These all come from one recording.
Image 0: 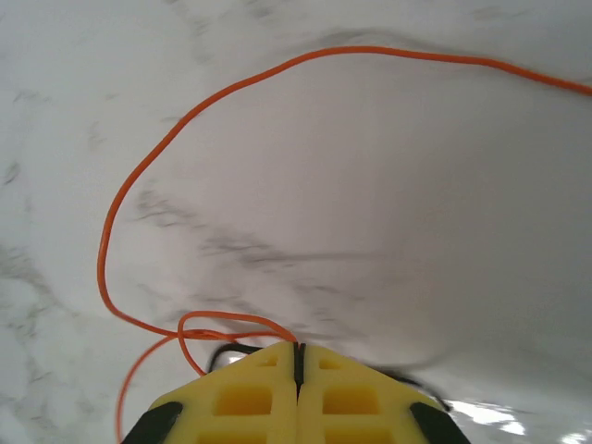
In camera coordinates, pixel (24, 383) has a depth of 18.4 cm.
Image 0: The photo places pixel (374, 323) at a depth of 12.0 cm.
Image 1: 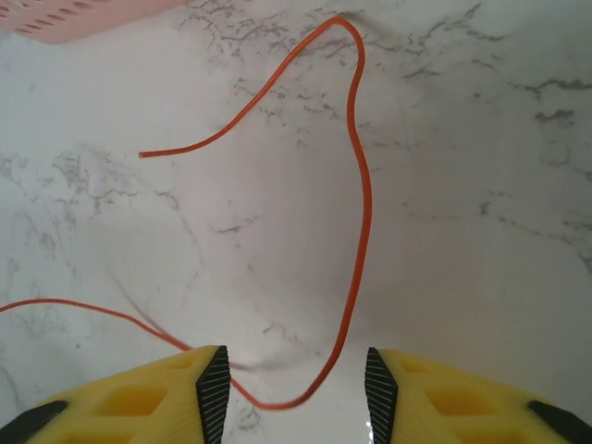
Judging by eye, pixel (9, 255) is 28.0 cm from the camera.
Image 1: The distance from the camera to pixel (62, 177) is 22.5 cm.
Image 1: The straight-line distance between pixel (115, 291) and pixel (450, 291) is 16.5 cm.
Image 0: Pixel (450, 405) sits 11.3 cm from the camera.
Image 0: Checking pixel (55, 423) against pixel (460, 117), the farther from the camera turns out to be pixel (55, 423).
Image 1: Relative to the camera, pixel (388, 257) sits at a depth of 10.3 cm.
